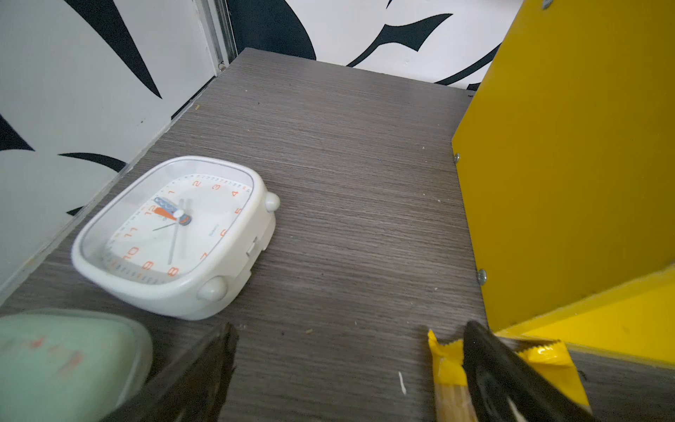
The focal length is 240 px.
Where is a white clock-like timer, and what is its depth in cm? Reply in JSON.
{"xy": [169, 247], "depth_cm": 13.4}
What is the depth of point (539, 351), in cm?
14.9
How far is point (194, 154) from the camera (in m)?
0.23
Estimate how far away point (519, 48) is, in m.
0.18
